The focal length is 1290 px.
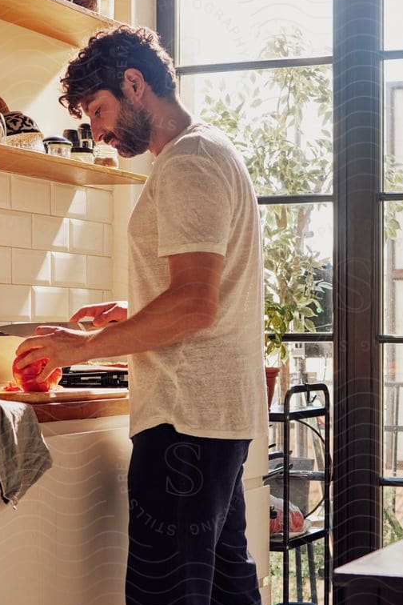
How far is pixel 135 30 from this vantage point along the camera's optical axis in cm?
274

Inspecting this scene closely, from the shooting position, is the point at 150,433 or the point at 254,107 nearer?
the point at 150,433

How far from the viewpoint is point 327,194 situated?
389cm

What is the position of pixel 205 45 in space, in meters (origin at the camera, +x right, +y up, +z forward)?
(0.01, 0.80, 4.08)

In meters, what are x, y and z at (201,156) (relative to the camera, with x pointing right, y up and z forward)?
(0.00, 0.29, 2.56)

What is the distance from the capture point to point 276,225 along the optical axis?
12.9ft

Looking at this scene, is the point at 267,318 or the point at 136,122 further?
the point at 267,318

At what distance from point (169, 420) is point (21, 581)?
42cm

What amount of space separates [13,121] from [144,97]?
0.60 m

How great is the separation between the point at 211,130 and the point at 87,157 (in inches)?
36.8

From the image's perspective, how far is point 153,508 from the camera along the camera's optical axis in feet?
8.40

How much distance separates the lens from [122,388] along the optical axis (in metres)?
3.10

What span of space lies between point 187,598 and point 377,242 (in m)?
1.56

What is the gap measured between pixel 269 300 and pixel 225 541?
3.92 ft

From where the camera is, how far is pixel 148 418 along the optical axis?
2574mm

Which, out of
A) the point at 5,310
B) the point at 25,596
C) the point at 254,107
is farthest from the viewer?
the point at 254,107

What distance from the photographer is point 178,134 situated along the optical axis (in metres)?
2.73

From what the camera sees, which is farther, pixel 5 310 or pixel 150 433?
pixel 5 310

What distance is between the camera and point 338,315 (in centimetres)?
384

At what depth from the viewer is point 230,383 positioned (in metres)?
2.61

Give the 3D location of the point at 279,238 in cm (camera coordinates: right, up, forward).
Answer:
(24, 19, 393)

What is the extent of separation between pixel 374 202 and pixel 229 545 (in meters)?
1.38

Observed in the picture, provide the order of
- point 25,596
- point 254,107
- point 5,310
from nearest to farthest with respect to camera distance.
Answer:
point 25,596 < point 5,310 < point 254,107
